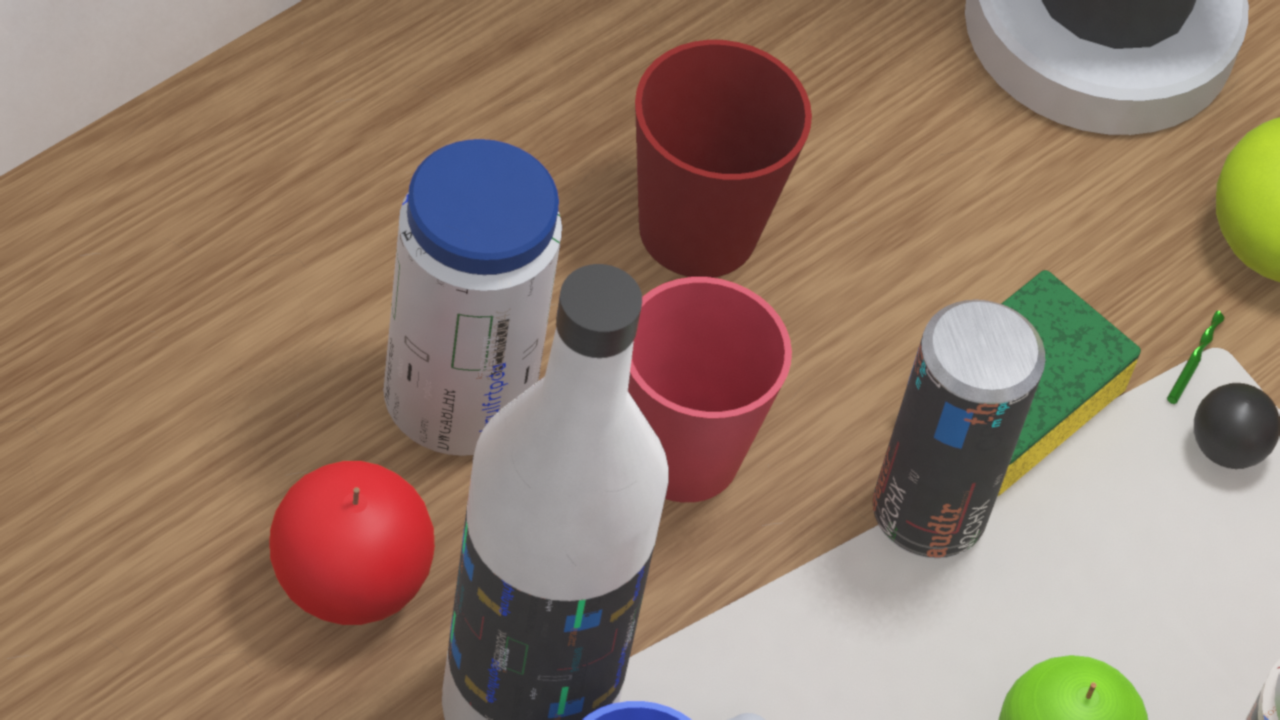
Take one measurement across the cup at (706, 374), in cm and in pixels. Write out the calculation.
True size ~ 10.4 cm
Edges: (681, 502), (726, 281)
Size in the image = sqrt((726 - 681)**2 + (502 - 281)**2) = 226 px
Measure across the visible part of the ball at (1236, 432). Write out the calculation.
True size ~ 3.9 cm
Edges: (1236, 382), (1236, 468)
Size in the image = 468 - 382 = 86 px
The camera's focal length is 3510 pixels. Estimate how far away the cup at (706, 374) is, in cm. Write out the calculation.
Depth = focal length * true size / size in the image = 3510 * 10.4 / 226 = 161.5 cm
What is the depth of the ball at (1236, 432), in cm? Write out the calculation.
Depth = focal length * true size / size in the image = 3510 * 3.9 / 86 = 159.2 cm
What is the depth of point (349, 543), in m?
1.477
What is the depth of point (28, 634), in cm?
150.5
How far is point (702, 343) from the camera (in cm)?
157.3
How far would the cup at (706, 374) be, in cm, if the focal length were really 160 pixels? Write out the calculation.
Depth = focal length * true size / size in the image = 160 * 10.4 / 226 = 7.4 cm
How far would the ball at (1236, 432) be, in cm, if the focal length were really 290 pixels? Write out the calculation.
Depth = focal length * true size / size in the image = 290 * 3.9 / 86 = 13.2 cm
